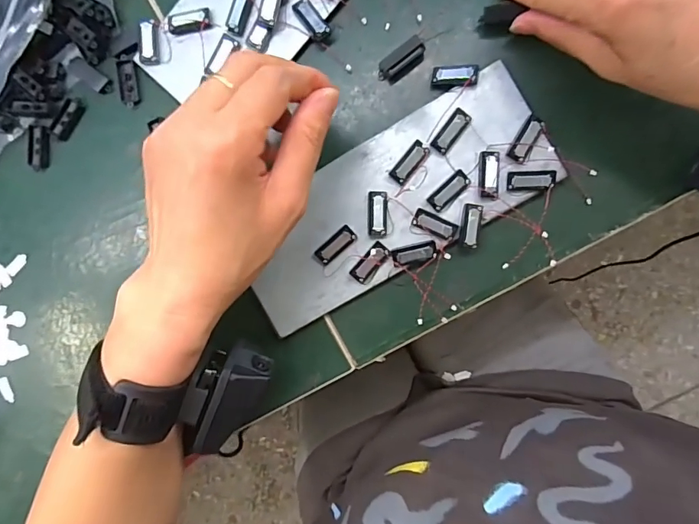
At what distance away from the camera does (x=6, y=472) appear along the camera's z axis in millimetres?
330

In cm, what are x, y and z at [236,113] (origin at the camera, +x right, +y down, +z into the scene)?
(-4.8, -6.3, 19.6)

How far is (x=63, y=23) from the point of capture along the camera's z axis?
298mm

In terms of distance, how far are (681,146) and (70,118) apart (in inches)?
14.99

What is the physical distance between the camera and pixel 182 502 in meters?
1.073

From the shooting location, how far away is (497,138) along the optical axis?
0.280 meters

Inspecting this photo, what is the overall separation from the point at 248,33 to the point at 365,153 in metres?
0.104

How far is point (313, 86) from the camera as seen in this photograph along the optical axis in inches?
8.85

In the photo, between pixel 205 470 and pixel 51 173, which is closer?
pixel 51 173

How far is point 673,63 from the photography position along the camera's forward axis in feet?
0.697

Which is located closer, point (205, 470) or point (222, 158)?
point (222, 158)

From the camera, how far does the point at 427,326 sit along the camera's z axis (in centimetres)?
29.0

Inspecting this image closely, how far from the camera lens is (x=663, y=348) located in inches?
37.93

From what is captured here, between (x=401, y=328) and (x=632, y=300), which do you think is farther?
(x=632, y=300)

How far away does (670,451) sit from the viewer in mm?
264

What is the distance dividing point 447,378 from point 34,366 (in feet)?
1.133

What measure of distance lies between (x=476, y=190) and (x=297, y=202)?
0.387 feet

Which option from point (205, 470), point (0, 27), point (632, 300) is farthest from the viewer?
point (205, 470)

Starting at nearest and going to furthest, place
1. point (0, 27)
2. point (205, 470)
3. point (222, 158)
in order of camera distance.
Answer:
1. point (222, 158)
2. point (0, 27)
3. point (205, 470)

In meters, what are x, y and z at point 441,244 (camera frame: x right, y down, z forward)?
(0.056, -0.010, 0.281)

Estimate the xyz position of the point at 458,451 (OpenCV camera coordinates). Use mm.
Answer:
(78, 137, 332)

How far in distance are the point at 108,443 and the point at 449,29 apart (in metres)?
0.306

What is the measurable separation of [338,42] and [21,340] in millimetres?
297
